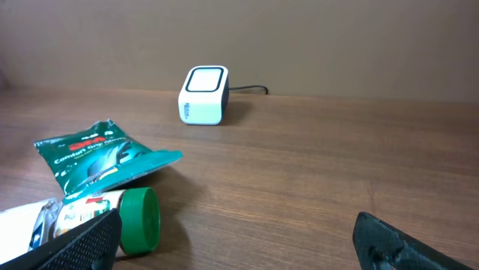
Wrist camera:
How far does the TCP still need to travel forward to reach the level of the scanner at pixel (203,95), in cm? 39.0 cm in the pointing direction.
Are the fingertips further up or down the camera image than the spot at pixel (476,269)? The fingertips are further up in the camera image.
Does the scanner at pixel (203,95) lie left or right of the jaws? I'd say left.
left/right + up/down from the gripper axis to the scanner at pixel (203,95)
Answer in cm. It's 6.8 cm to the left and 5.8 cm down.
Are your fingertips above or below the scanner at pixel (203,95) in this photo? In the photo, the fingertips are below the scanner at pixel (203,95).
